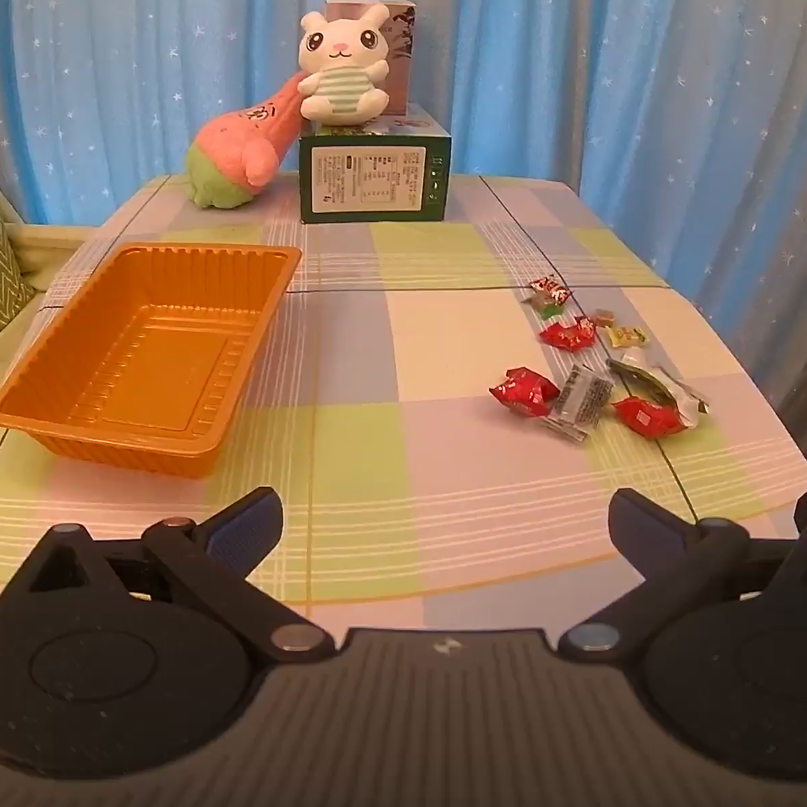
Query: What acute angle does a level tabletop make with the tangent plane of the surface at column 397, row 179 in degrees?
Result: 86
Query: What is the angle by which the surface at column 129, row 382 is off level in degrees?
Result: 1
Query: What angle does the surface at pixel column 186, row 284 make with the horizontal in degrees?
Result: 76
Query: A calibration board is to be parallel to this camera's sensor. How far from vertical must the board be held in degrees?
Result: 45
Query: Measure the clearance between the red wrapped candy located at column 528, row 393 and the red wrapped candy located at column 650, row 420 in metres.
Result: 0.052
